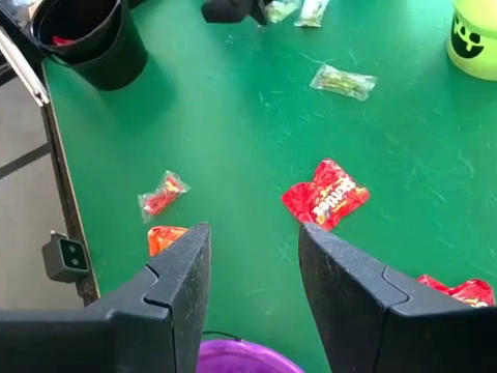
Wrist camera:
[request] Would telling the robot to swing its gripper leftward in the camera frame send it away from it or toward it, with respect to the red candy pack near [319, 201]?
[reply] away from it
[request] If the photo were cut vertically halfway between the red candy pack and the red packet near [473, 291], would the red candy pack be on the right or left piece?
[reply] left
[request] After a vertical flip (top swapped with bottom), which half of the image would the red packet near [473, 291] be in, right or left?
[reply] right
